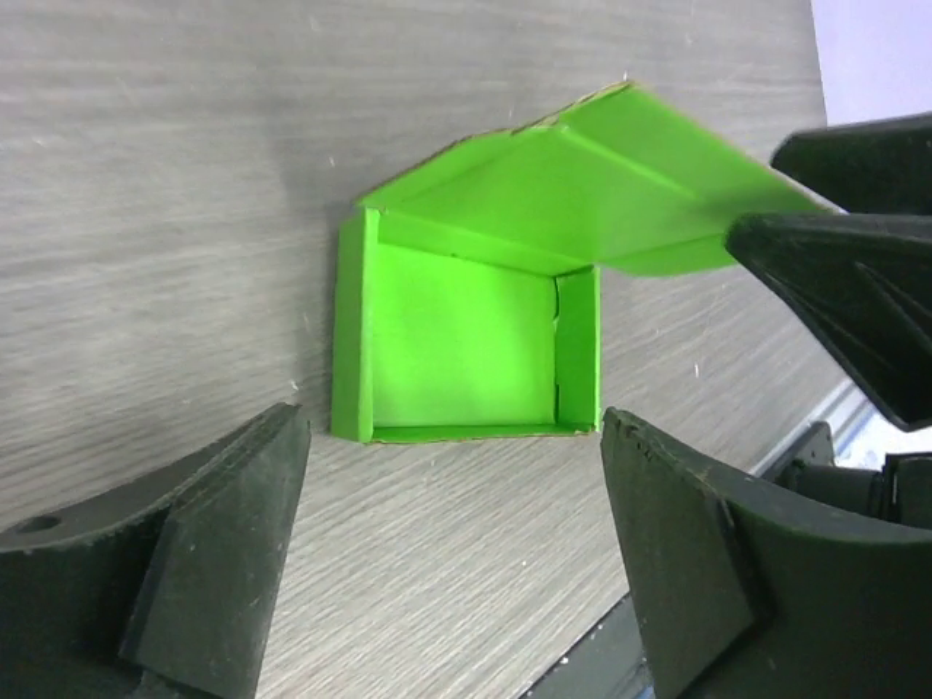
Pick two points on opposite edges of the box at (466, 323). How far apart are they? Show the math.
True span ≈ 13.7 cm
Edges: (349, 438), (679, 115)
Apparent span = sqrt((679 - 349)^2 + (438 - 115)^2) = 462 px
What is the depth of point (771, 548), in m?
0.070
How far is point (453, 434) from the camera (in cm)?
23.0
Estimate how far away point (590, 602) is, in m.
0.303
